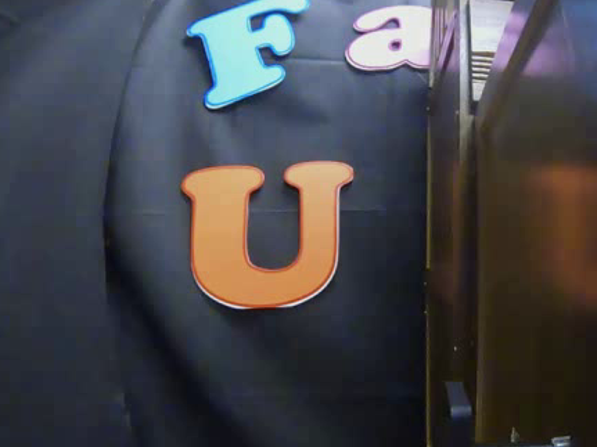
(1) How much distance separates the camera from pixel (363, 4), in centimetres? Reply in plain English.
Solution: In camera coordinates, pixel (363, 4) has a depth of 87.1 cm.
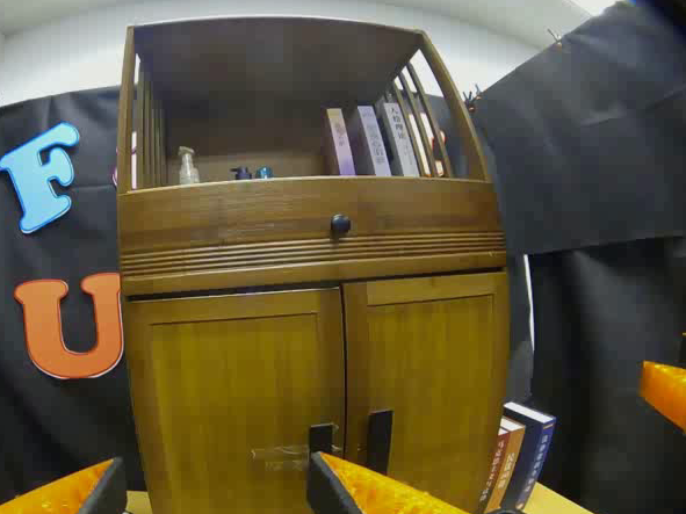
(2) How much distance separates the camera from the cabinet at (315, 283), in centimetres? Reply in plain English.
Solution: In camera coordinates, the cabinet at (315, 283) has a depth of 44.5 cm.
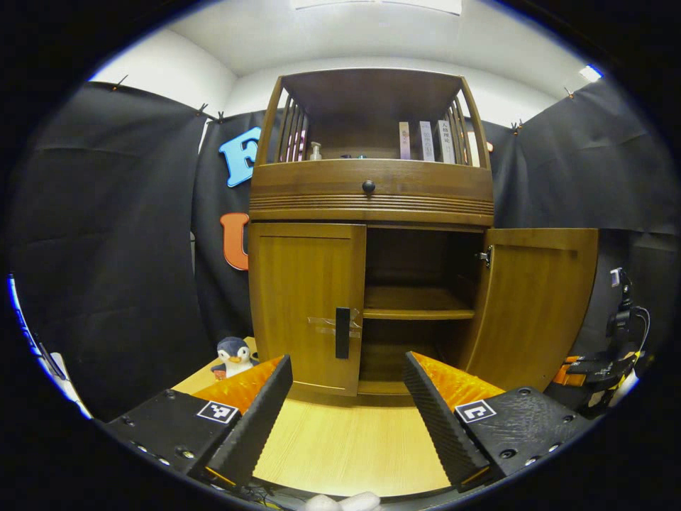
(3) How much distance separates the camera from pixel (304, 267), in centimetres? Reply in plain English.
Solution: In camera coordinates, pixel (304, 267) has a depth of 46.0 cm.
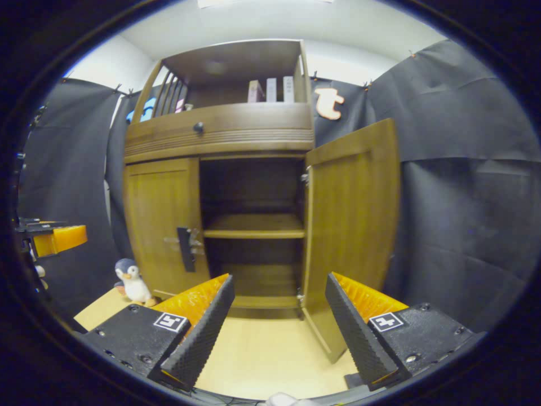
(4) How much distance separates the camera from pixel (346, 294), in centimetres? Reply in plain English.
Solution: In camera coordinates, pixel (346, 294) has a depth of 10.4 cm.
